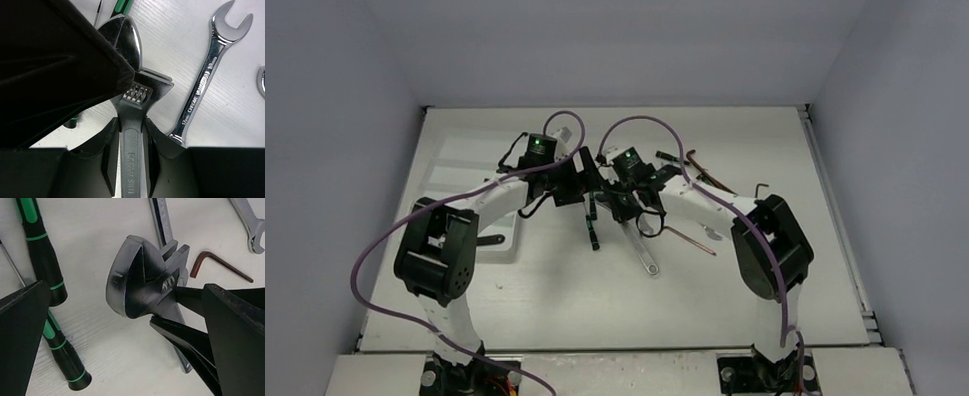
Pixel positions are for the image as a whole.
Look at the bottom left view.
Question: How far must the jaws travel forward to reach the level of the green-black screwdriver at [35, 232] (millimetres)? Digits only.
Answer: 40

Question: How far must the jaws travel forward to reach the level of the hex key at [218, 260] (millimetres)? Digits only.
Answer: 129

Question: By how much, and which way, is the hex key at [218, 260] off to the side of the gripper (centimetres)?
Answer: right: 10.0

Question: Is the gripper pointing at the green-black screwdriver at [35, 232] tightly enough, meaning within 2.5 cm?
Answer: no

